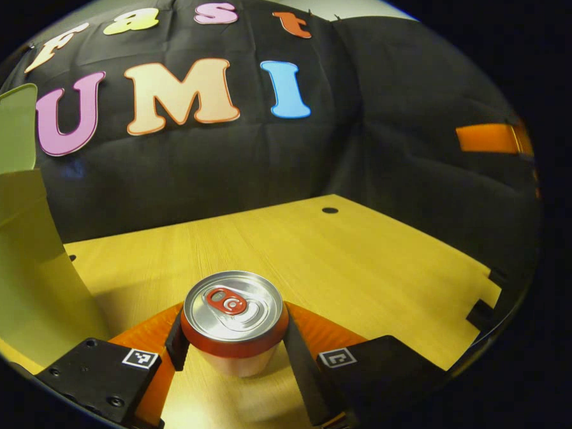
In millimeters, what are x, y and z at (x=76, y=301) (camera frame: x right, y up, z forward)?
(-232, -120, 118)

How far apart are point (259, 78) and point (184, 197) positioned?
1.778 feet

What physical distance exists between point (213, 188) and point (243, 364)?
0.598m

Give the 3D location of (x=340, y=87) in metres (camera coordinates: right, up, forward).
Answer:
(0.264, 0.578, 0.666)

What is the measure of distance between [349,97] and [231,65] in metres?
0.479

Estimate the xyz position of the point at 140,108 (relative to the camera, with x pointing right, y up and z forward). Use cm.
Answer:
(-39.5, 36.1, 40.2)

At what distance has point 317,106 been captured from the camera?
2.188 ft

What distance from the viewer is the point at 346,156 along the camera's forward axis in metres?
0.745

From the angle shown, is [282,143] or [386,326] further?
[282,143]

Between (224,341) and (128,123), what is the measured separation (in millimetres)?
640

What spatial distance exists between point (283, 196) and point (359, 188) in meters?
0.309

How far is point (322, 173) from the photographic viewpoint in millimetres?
744

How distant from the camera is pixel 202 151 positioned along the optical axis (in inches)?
21.86

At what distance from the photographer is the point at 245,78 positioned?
1.765ft

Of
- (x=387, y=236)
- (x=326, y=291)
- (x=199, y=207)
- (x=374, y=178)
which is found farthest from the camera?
(x=374, y=178)

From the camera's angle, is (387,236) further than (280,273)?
Yes

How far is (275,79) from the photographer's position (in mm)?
575

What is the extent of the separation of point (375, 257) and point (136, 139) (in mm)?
704

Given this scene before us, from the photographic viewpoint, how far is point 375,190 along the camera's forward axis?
77.3cm

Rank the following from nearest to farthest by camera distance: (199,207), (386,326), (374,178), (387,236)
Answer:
(386,326)
(387,236)
(199,207)
(374,178)

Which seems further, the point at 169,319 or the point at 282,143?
the point at 282,143

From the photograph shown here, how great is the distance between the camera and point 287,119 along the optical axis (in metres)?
0.642

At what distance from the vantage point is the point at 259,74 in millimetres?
556
